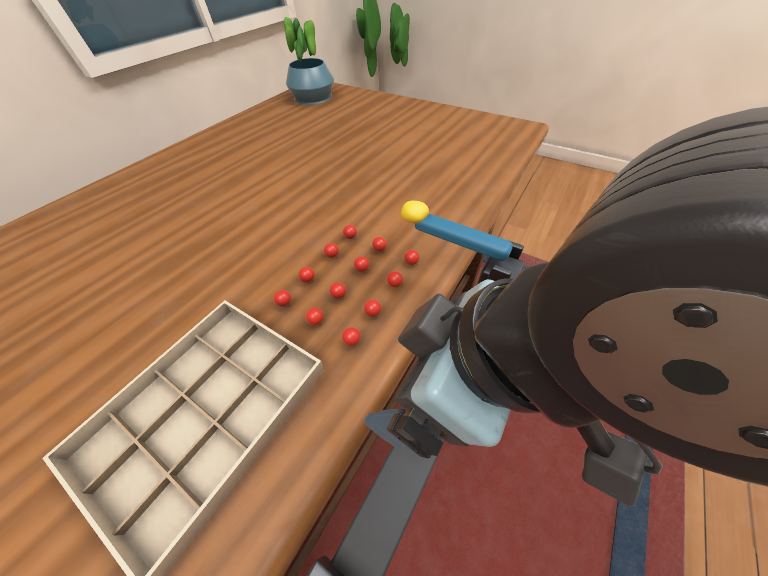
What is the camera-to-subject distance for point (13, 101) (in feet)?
3.220

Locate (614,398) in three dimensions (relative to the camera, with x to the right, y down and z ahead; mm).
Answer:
(68, 32, 86)

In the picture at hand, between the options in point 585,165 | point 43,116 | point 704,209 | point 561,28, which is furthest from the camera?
point 585,165

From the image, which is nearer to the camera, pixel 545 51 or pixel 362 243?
pixel 362 243

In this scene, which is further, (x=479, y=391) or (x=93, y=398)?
(x=93, y=398)

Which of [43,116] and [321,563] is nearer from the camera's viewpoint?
[321,563]

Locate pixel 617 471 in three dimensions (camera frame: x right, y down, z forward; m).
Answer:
(0.119, 0.093, 0.148)

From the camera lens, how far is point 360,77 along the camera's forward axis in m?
2.335

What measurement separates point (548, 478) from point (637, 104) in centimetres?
219.0

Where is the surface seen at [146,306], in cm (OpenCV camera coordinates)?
(-40.8, 3.2, 50.0)

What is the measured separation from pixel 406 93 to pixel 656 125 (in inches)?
69.82

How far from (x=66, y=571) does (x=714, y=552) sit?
4.868ft

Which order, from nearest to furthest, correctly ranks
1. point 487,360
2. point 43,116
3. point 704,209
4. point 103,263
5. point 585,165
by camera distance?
point 704,209, point 487,360, point 103,263, point 43,116, point 585,165

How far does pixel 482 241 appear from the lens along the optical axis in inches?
15.34

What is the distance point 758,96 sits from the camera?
1.527 metres

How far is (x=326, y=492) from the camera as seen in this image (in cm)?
33.6

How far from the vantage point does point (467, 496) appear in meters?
0.936

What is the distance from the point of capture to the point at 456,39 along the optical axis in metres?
2.050

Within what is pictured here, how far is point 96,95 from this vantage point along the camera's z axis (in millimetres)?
1139

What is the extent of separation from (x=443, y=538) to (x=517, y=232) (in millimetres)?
1502

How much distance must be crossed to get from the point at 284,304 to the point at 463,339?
387 mm

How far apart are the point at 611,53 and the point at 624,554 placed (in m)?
2.390

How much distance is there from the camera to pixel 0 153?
100.1 cm
